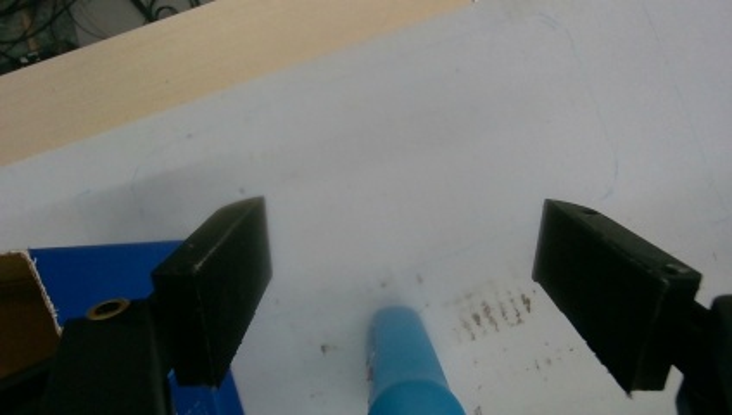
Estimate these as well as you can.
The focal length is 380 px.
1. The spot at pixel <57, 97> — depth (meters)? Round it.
Roughly 0.35 meters.
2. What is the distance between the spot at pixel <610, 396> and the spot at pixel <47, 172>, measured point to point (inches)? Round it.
Roughly 21 inches.
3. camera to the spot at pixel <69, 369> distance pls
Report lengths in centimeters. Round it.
Roughly 5 centimeters.
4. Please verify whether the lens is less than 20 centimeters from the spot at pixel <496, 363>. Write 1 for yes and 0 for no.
0
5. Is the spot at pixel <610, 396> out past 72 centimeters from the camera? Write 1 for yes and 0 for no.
0
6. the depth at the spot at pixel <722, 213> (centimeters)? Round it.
Roughly 32 centimeters.
